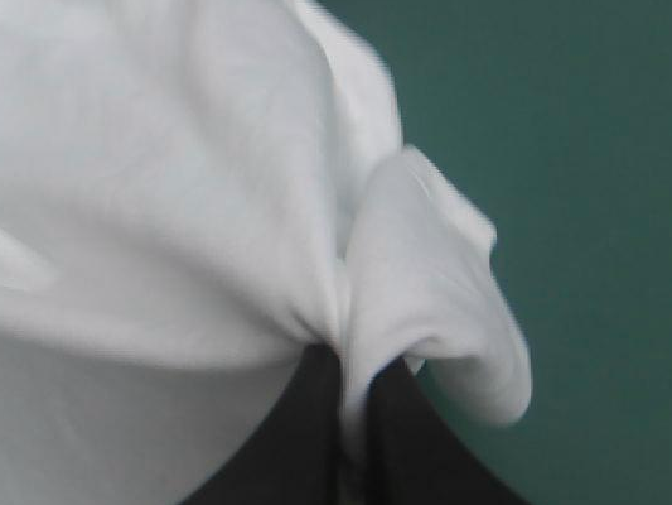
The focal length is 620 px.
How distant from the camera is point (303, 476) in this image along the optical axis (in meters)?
0.077

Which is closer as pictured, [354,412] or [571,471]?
[354,412]

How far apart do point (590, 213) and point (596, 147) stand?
0.111ft

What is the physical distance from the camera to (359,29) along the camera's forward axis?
1.059 feet

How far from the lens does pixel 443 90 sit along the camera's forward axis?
12.46 inches

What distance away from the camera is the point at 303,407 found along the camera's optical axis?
0.310ft

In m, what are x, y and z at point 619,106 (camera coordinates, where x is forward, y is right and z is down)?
(0.309, 0.142, -0.073)

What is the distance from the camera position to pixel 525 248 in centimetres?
30.8

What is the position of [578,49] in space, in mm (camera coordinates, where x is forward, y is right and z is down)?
(313, 123, -103)

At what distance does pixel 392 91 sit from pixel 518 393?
0.161m

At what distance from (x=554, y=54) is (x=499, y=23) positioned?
32 millimetres

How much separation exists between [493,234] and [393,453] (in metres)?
0.239

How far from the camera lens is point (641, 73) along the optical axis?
310 millimetres

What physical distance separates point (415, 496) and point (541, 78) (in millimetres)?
284

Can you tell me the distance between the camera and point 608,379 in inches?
11.87

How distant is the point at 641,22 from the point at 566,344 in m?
0.166

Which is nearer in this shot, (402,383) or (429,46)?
(402,383)

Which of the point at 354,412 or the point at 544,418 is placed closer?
the point at 354,412

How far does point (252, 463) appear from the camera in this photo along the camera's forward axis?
0.262ft

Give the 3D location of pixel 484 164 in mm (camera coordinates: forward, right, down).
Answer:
(312, 75, -44)

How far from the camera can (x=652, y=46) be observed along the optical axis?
31.0cm
